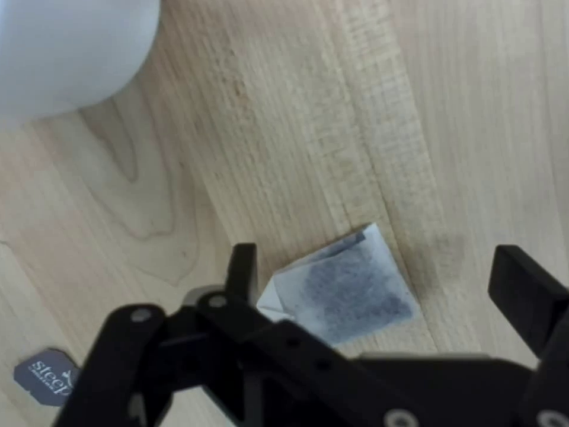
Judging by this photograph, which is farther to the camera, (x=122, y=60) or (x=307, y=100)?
(x=307, y=100)

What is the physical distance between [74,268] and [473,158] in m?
0.16

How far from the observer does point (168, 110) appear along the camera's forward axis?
0.521 feet

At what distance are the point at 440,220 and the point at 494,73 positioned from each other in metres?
0.06

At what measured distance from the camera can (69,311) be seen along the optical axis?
0.19 meters

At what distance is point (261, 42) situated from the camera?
0.494 feet

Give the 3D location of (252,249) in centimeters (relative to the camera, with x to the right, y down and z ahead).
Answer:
(-1.1, 1.2, 14.9)

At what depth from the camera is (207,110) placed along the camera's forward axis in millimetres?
159

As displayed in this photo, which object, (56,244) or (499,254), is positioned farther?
(56,244)

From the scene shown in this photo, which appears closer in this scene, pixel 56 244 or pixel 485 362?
pixel 485 362

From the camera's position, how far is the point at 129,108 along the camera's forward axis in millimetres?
159

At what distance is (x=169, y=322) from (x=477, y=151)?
0.12 metres

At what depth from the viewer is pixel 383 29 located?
148 mm

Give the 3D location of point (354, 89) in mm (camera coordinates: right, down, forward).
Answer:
(25, -44, 155)

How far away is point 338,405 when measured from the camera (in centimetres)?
7.3

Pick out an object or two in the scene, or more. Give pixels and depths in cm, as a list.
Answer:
- teabag [353,290]: 17.0 cm
- dark tag [47,376]: 19.8 cm

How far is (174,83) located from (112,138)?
0.104ft

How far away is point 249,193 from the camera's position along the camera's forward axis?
16.8 centimetres
